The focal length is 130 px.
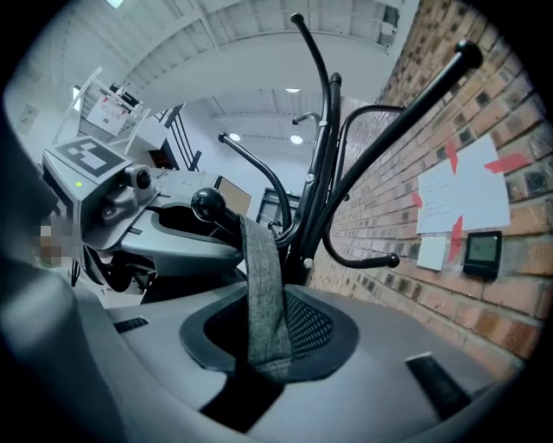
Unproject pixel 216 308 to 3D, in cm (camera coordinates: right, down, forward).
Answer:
(-3.3, 4.9, 6.1)

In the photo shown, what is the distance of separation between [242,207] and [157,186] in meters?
1.606

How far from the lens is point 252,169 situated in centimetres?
522.7

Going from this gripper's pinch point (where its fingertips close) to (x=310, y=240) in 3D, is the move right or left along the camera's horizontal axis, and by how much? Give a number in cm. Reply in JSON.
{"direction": "right", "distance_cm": 4.7}

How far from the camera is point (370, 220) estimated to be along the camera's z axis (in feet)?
2.135

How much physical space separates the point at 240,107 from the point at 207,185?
4.471 metres

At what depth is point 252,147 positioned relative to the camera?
5.399m

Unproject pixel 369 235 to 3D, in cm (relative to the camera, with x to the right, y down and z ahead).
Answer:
(51.0, 8.7, 62.0)

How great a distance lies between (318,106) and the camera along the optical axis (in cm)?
326.9

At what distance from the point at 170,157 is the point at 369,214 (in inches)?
180.95

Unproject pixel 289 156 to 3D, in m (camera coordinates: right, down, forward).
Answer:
(0.574, -2.764, 5.319)

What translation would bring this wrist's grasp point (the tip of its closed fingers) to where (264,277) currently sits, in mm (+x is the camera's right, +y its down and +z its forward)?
(-1, -10, -13)

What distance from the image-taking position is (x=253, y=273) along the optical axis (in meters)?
0.089

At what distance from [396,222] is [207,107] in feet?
20.588

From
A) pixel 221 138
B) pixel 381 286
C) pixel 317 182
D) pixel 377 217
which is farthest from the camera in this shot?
pixel 377 217

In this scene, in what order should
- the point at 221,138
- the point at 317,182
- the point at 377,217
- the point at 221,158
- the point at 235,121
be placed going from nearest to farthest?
the point at 317,182 → the point at 221,138 → the point at 377,217 → the point at 235,121 → the point at 221,158

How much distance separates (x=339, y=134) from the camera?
6.56 inches

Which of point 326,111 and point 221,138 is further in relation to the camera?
point 221,138

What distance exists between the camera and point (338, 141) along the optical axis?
0.168 metres

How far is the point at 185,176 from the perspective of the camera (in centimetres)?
167.4

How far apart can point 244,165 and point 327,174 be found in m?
5.723

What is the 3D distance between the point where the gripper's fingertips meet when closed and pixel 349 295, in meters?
0.770

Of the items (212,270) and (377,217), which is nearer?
(212,270)

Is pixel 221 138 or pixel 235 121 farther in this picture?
pixel 235 121

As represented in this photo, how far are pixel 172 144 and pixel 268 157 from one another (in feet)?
12.041

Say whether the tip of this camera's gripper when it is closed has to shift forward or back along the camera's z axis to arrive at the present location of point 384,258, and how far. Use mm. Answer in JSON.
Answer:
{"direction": "forward", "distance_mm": 38}

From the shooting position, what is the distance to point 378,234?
1.778ft
